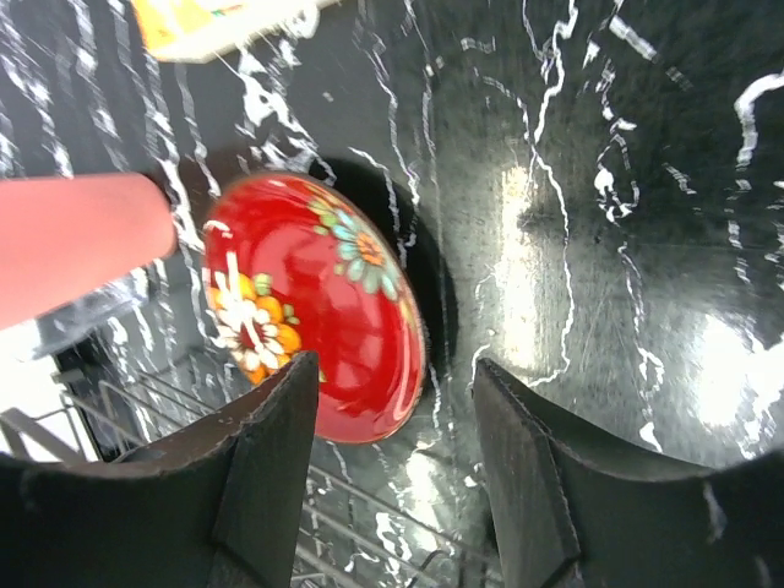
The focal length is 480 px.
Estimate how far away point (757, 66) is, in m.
0.136
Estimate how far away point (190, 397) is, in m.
0.414
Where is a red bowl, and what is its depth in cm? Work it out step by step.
Location: (303, 276)
Opposite edges: (231, 187), (398, 427)
Size in pixels = √((398 - 231)² + (427 - 187)²) = 292 px
Physical size ≈ 15.1 cm
Depth = focal length × physical size / size in pixels = 480 × 15.1 / 292 = 24.8 cm
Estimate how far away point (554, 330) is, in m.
0.201
